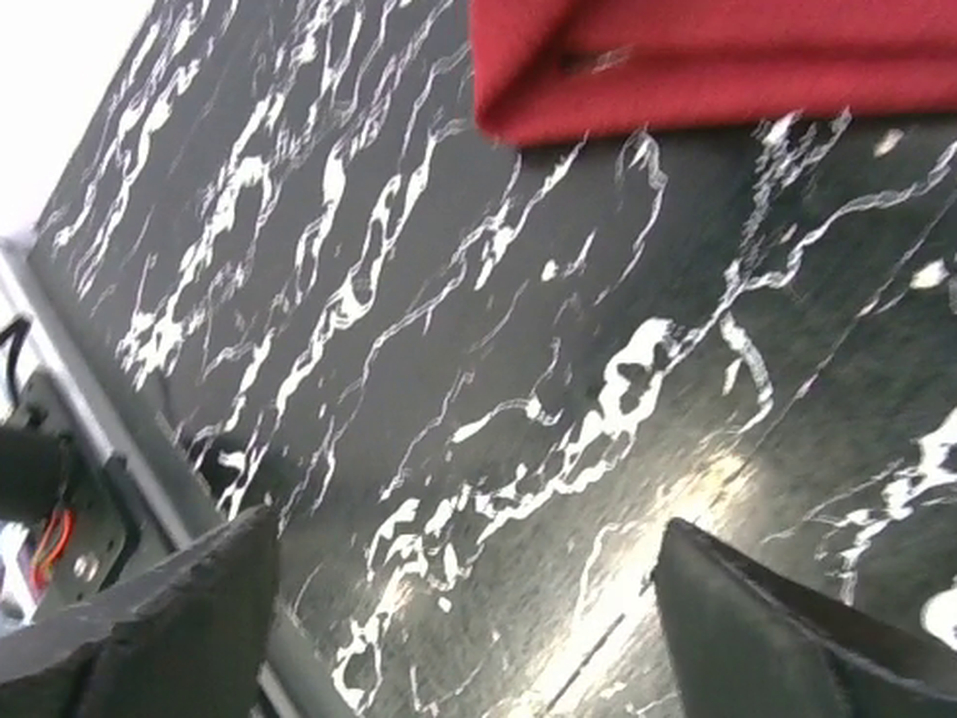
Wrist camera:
How much further along its pointing direction must the tool tip go to reach the level of the red fabric seen at (707,39)?
[A] 3.8 inches
[B] 7.9 inches
[C] 1.8 inches
[D] 0.9 inches
-> B
Gripper pointing at the red fabric seen at (707,39) with under 2 inches of offset from its axis?
[A] No
[B] Yes
-> A
